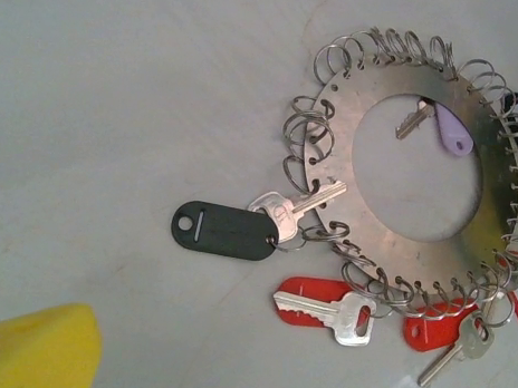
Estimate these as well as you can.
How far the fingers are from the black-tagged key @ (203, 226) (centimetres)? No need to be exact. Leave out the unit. 11
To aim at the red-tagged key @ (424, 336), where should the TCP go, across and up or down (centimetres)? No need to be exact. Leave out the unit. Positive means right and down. 6, 11
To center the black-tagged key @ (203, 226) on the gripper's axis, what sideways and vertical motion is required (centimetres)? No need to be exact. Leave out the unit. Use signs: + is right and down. -5, 4
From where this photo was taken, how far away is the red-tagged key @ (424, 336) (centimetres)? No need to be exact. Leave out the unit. 22
